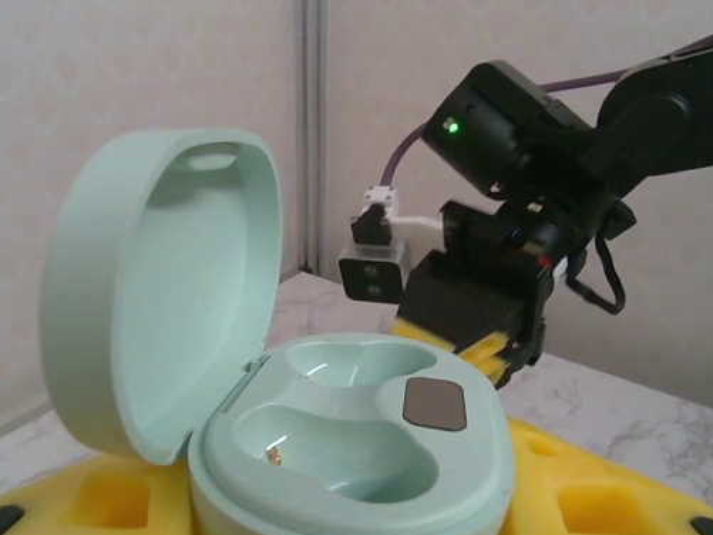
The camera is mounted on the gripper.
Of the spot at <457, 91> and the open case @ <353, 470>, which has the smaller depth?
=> open case @ <353, 470>
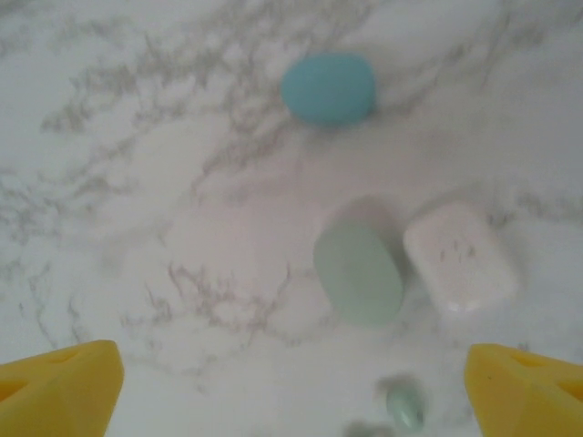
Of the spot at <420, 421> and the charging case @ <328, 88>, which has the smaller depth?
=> spot at <420, 421>
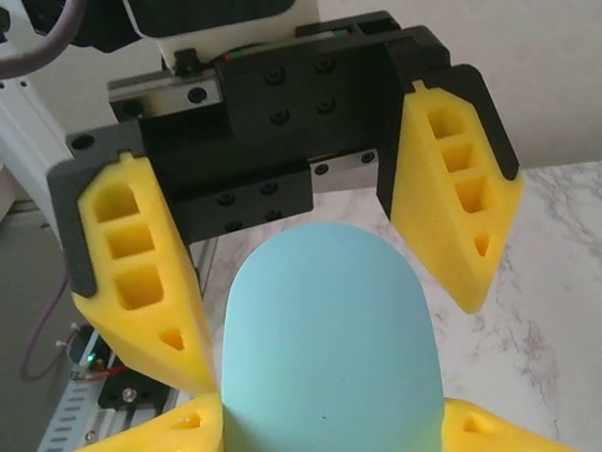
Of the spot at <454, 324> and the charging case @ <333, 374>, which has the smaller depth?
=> charging case @ <333, 374>
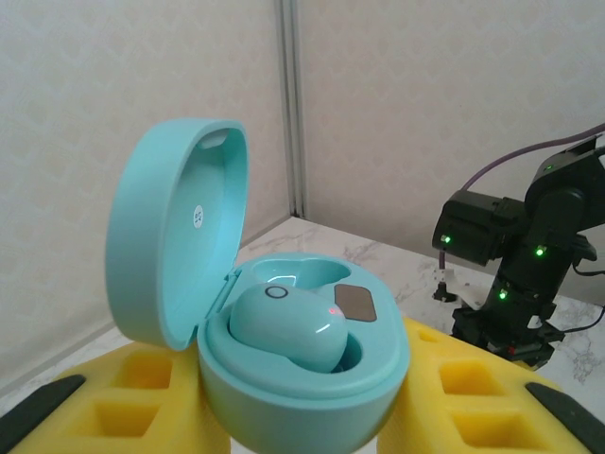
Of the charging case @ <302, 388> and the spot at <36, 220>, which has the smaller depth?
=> charging case @ <302, 388>
